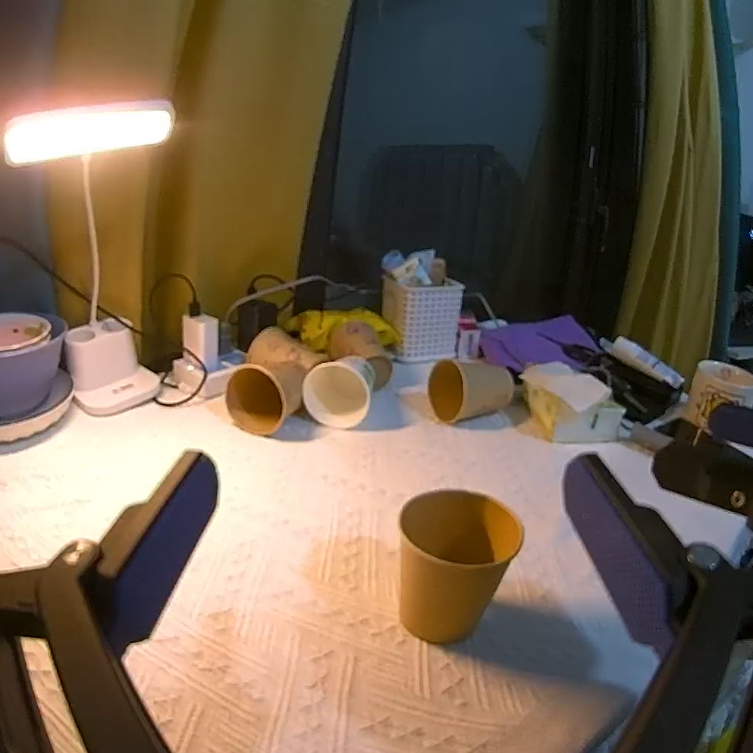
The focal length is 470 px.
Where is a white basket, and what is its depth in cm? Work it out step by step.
Position in the image: (426, 313)
Endpoints: (386, 319), (458, 322)
Size in pixels = sqrt((458 - 386)^2 + (322 - 319)^2) = 72 px
True size ≈ 10.9 cm
Distance from the camera = focal length * true size / size in pixels = 470 * 10.9 / 72 = 71.2 cm
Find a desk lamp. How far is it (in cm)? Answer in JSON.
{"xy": [101, 361], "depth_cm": 45.9}
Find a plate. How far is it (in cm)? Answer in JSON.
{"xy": [59, 392], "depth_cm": 40.6}
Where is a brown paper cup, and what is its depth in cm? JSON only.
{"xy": [459, 539], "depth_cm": 27.1}
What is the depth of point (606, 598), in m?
0.268
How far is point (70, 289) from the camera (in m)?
0.451
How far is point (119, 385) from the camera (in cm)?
47.4
